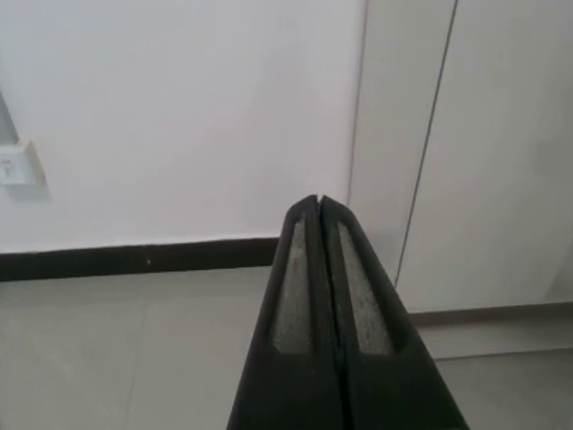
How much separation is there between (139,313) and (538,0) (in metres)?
0.649

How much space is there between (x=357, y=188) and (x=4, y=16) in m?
0.502

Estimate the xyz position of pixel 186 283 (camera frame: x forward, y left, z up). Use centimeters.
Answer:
(77.1, 17.0, -11.6)

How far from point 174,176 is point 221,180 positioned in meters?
0.070

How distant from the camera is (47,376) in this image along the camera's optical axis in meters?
0.643

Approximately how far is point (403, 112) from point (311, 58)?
7.49 inches

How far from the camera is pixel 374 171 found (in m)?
0.599

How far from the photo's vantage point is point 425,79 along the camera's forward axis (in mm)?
431

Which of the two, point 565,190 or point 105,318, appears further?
point 105,318

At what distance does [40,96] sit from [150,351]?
1.265 feet

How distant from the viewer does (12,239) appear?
71.5 cm

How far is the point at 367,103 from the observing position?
2.000 ft

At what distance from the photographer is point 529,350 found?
71.0 cm

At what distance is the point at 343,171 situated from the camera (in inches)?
28.50

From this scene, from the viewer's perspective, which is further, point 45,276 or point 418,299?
point 45,276

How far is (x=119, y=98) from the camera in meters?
0.618

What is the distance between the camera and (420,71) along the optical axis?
1.434 feet

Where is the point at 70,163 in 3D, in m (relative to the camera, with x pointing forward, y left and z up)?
(0.659, 0.311, 0.074)

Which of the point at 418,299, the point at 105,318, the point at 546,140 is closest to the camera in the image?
the point at 546,140

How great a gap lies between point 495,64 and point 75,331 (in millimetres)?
662

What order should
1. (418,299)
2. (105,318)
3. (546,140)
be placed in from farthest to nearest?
1. (105,318)
2. (418,299)
3. (546,140)

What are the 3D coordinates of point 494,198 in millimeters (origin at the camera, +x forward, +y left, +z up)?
(505, -226, 18)

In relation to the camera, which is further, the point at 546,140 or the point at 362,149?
the point at 362,149
